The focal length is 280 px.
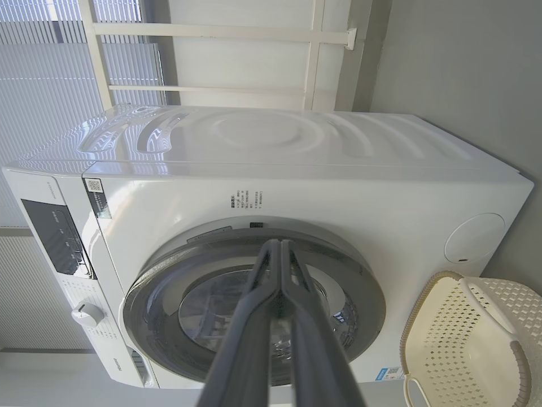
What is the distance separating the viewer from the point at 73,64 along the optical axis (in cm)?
101.8

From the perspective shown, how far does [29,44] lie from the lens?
977 millimetres

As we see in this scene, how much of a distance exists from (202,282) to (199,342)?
0.200 metres

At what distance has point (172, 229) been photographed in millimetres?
410

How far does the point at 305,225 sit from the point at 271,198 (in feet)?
0.226

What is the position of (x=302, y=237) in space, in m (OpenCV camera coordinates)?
(0.044, 0.048, 0.392)

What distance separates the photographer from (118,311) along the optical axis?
510 mm

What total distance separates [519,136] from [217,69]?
90.6cm

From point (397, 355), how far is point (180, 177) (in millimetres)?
616

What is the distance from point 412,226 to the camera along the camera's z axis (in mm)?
422

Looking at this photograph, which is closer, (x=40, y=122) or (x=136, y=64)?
(x=136, y=64)

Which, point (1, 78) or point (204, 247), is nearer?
point (204, 247)

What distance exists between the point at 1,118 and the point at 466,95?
1634 mm

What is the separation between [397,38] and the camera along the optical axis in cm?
79.1

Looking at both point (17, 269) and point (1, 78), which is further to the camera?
point (17, 269)

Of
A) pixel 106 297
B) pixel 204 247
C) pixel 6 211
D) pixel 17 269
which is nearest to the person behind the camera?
pixel 204 247

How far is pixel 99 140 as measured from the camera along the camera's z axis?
469mm

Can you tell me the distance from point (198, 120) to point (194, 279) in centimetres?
32.7

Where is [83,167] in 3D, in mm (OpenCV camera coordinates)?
(-265, -52, 386)

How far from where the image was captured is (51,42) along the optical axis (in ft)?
3.209

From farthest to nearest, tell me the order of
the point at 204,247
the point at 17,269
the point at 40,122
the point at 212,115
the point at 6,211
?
the point at 17,269 > the point at 6,211 > the point at 40,122 > the point at 212,115 > the point at 204,247

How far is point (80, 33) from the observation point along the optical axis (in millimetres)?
968

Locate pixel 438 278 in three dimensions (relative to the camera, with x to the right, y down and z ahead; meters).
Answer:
(0.285, 0.128, 0.465)
